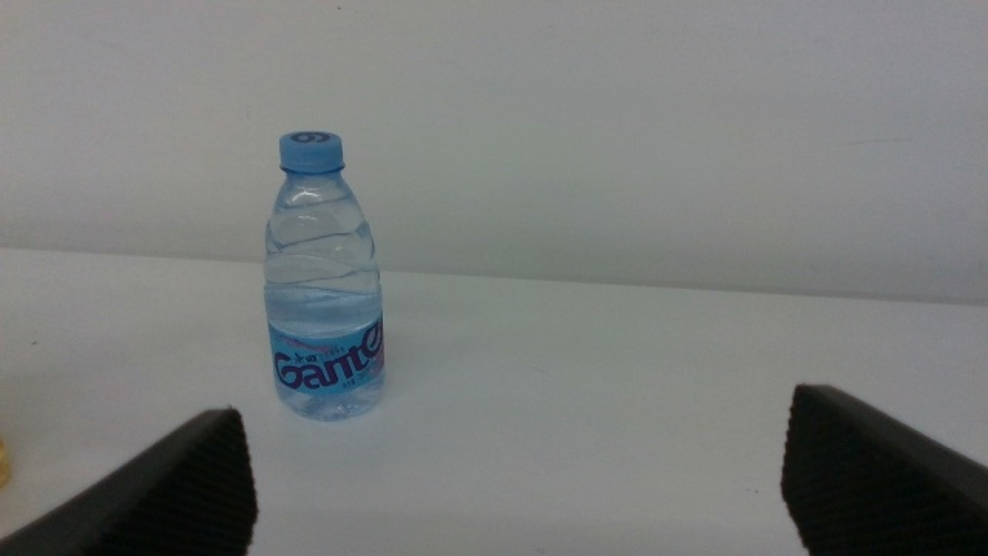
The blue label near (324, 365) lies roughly 30.6 cm from the fingertips.
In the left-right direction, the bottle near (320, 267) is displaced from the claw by 10.3 cm to the left.
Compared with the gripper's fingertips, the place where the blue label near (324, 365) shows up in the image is higher.
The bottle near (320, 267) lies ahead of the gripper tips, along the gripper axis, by 26.6 cm.
